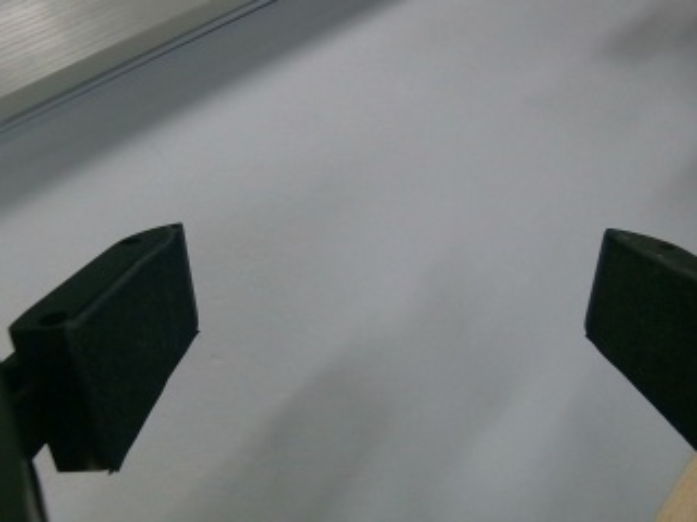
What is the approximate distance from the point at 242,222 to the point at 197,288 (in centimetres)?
3.1

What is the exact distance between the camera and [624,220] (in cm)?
18.4

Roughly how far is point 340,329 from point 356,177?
0.07 m

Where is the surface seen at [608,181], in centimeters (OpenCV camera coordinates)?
(10.9, -3.3, 19.5)

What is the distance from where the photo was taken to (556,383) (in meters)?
0.15

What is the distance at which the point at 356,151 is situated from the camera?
202 millimetres

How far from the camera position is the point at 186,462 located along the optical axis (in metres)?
0.14

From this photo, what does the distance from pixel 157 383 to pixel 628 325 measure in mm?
88

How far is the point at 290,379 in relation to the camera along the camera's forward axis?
15.0cm

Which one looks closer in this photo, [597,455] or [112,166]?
[597,455]

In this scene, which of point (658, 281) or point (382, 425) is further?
point (382, 425)

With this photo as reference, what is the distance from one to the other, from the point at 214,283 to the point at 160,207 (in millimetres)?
43

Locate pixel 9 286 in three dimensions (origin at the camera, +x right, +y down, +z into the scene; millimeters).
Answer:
(-119, 9, 167)

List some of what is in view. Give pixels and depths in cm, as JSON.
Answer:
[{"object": "pale mat", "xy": [388, 218], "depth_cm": 18.3}]

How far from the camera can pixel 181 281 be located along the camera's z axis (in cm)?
9.6

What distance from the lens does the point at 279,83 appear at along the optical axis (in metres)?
0.22

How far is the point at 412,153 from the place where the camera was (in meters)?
0.20

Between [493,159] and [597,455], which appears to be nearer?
[597,455]
